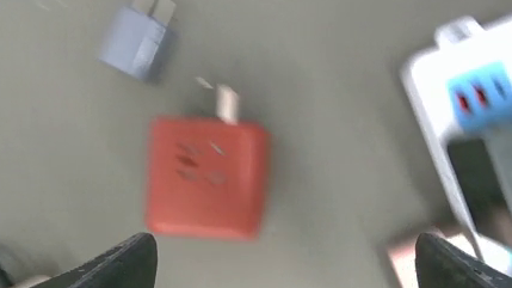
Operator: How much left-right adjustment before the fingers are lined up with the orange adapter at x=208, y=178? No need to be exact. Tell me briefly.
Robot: I'd say 4 centimeters to the left.
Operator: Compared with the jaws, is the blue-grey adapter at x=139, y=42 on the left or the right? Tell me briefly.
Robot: Left.
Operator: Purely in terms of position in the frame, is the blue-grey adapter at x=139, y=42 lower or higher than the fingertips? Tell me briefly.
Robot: In the frame, the blue-grey adapter at x=139, y=42 appears higher than the fingertips.
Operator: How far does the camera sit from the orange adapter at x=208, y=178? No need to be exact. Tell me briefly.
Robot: It's about 23 centimeters away.
